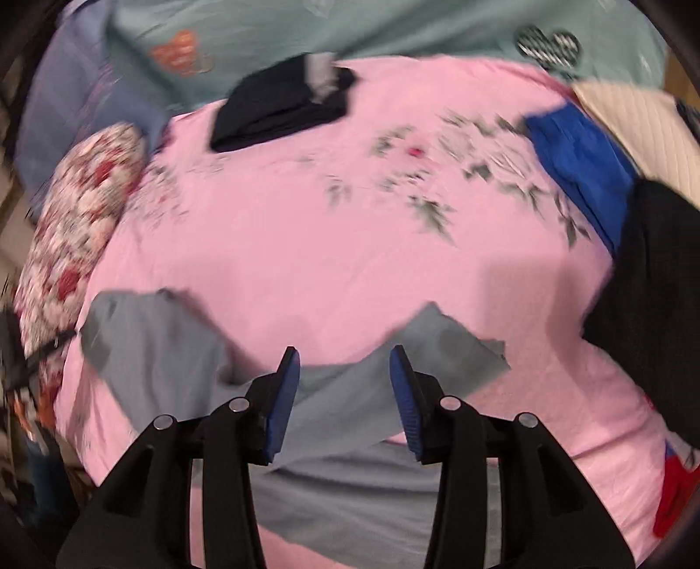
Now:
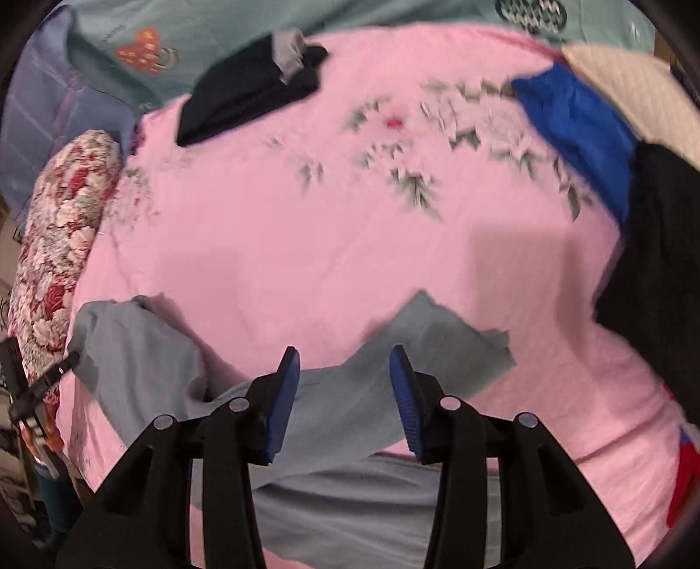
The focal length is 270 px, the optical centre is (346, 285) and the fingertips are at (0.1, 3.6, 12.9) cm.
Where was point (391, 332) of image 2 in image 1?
[404, 336]
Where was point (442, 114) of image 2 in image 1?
[459, 147]
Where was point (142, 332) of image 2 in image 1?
[166, 324]
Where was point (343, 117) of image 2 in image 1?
[370, 142]
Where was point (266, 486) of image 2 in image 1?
[275, 471]
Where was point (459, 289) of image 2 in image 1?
[464, 303]
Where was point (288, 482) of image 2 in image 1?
[297, 467]
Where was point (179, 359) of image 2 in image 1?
[204, 351]
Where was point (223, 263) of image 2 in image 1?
[249, 265]
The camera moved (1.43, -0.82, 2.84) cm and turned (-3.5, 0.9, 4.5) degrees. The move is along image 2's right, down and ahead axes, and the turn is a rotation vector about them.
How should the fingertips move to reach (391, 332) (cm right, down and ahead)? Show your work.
In image 1: (404, 336)
Lens distortion: small
With the camera's turn undone = (404, 336) rotated by (3.5, -0.9, -4.5) degrees = (402, 315)
Shift in y = 315 - 332 = -17 px
Pixels from centre = 315 - 285 = 30 px
Depth = (focal length * move down - pixels from centre * move ahead) / shift = (270 * (-0.82) - 30 * 2.84) / (-17) = (-221.4 - 85.2) / (-17) = -306.6 / (-17) = 18.0 cm
Right of the camera = (x - centre x) * depth / focal length = (391 - 346) * 18.0 / 270 = 3.0 cm
Down from the camera = (y - centre y) * depth / focal length = (332 - 285) * 18.0 / 270 = 3.1 cm
Offset = (right, down, depth) - fingertips = (3.0, 3.1, 18.0) - (0.1, 3.6, 12.9) = (2.9, -0.5, 5.1) cm
Between the fingers? no
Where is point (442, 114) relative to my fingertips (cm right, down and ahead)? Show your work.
In image 1: (459, 147)
Lens distortion: too large to triangulate
Depth by eye: about 23.1 cm
Right of the camera: about 10.2 cm
Down from the camera: about -18.2 cm
Offset = (right, down, depth) - fingertips = (10.2, -18.2, 23.1) - (0.1, 3.6, 12.9) = (10.1, -21.8, 10.2) cm
Between the fingers? no
